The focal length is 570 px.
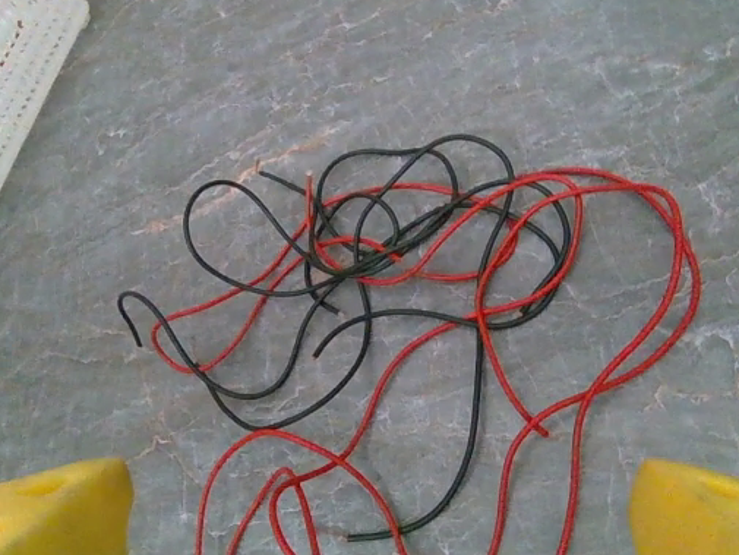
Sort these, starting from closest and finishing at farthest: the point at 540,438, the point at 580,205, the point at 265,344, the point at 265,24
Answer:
1. the point at 540,438
2. the point at 580,205
3. the point at 265,344
4. the point at 265,24

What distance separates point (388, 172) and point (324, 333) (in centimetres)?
10.8

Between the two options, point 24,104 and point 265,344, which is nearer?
point 265,344

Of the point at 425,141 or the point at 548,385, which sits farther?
the point at 425,141

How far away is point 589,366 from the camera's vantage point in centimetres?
26.5

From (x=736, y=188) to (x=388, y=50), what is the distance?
23.8 cm

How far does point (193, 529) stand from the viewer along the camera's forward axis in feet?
1.070

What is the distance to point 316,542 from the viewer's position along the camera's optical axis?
286mm

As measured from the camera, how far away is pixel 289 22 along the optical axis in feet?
1.499

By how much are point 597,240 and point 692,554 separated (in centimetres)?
22.6

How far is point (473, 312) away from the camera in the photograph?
294 mm

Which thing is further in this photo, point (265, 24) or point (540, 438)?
point (265, 24)

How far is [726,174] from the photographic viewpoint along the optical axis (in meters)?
0.268

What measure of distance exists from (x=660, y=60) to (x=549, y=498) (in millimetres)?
235

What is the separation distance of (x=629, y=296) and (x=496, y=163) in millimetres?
107

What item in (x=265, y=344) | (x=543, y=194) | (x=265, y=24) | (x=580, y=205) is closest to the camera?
(x=580, y=205)

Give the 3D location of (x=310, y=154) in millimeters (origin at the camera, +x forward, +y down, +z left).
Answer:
(392, -84, 40)

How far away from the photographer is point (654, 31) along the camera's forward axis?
31.2cm

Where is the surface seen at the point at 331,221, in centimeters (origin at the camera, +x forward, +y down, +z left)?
(36.3, -3.5, 2.4)

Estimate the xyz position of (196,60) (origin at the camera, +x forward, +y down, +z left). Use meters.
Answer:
(0.494, -0.188, 0.149)

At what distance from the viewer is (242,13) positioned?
0.490 meters

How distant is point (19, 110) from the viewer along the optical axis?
0.545 metres

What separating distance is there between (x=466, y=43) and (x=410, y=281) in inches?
6.54
